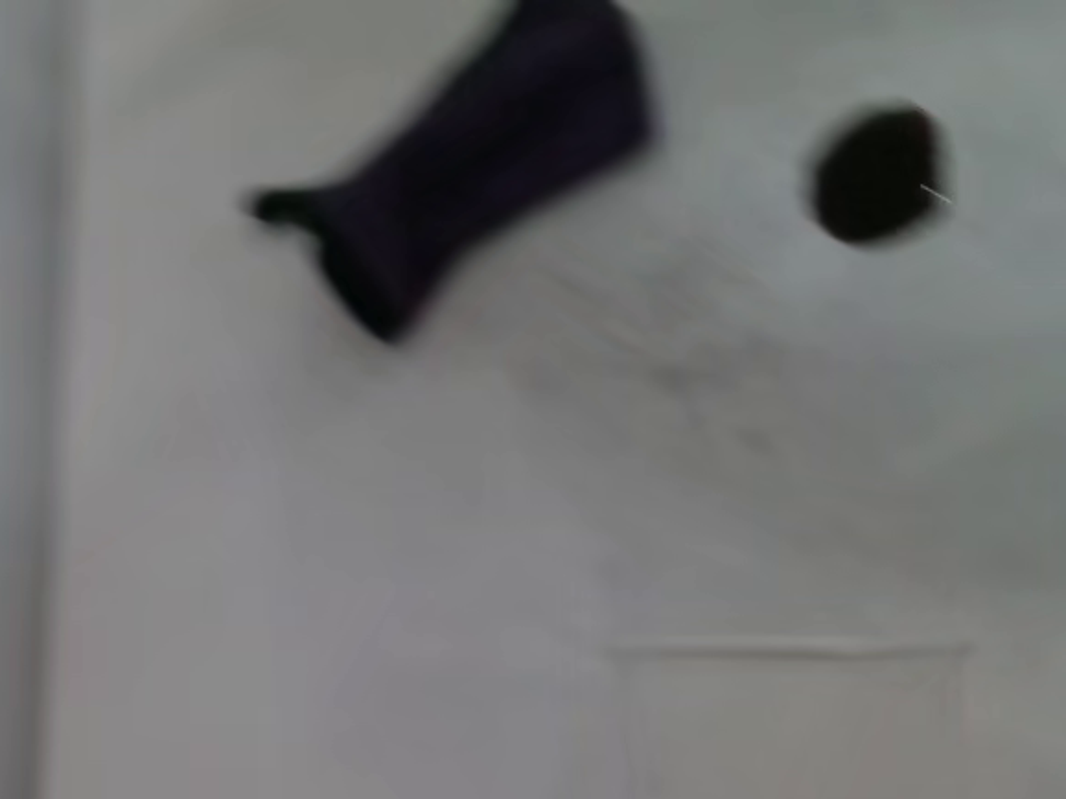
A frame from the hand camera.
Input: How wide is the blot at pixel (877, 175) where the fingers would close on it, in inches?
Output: Around 1.3 in across.
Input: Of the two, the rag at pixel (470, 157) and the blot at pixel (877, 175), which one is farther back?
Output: The rag is further away.
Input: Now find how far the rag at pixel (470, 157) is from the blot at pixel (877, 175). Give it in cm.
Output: Just about 11.9 cm.
